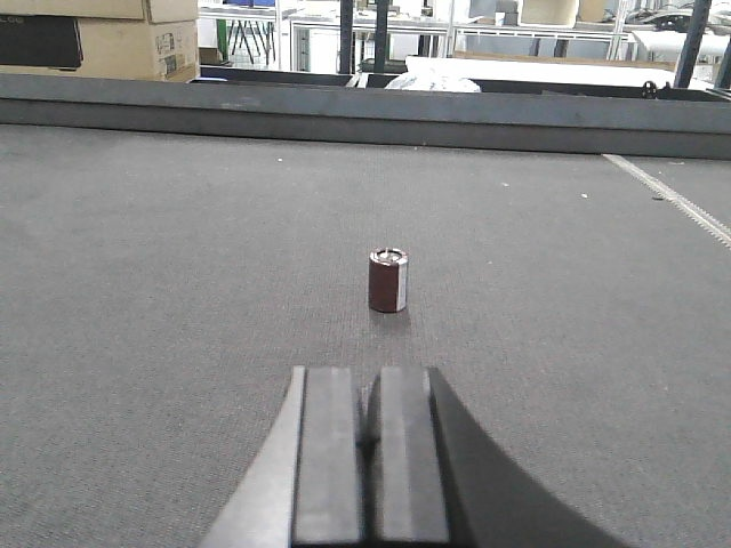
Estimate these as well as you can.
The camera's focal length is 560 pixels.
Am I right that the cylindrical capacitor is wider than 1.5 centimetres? yes
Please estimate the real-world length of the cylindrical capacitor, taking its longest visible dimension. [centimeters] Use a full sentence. The overall length of the cylindrical capacitor works out to 4.9 centimetres.
